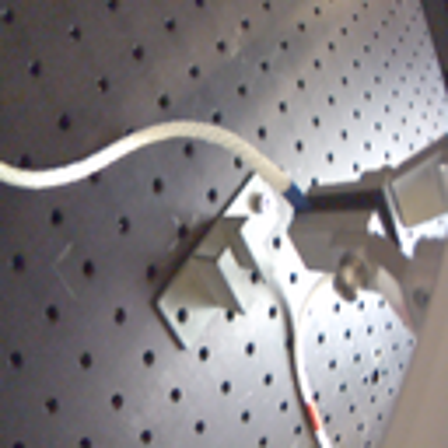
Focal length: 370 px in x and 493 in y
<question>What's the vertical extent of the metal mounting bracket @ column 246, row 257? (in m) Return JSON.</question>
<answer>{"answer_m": 0.028}</answer>
